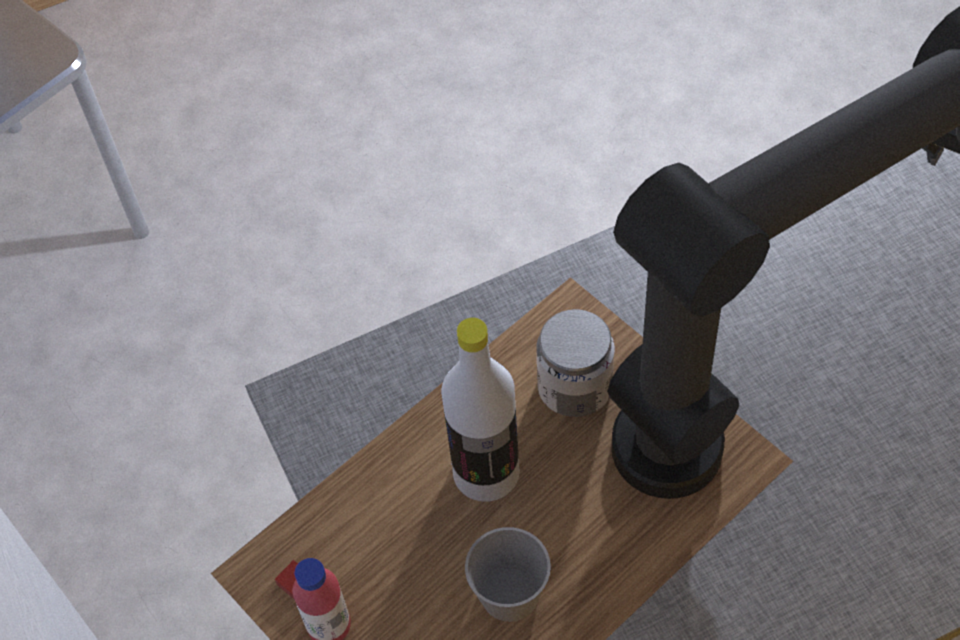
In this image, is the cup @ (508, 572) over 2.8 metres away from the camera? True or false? false
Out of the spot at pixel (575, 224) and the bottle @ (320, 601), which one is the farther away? spot at pixel (575, 224)
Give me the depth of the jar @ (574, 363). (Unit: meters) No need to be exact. 1.6
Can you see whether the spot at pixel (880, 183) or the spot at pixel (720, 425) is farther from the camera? spot at pixel (880, 183)
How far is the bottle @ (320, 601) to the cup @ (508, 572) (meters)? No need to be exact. 0.2
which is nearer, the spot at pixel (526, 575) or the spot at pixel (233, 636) spot at pixel (526, 575)
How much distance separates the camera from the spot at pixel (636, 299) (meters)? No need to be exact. 1.8
